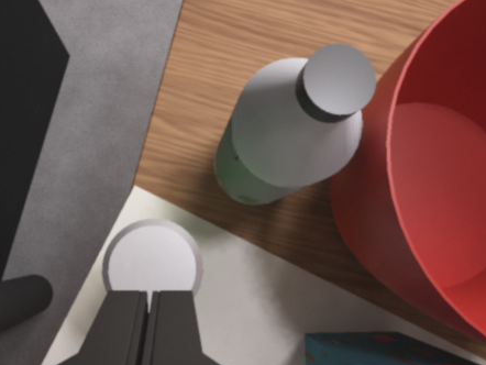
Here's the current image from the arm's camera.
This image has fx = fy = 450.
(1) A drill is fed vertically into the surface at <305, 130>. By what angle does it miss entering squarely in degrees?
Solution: 61 degrees
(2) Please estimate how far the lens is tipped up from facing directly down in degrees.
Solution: 12 degrees
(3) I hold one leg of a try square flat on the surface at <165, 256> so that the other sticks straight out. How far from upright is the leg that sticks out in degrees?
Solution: 0 degrees
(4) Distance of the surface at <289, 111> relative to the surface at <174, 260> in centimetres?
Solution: 9.4 cm
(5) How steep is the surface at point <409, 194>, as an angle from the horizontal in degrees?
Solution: 0 degrees
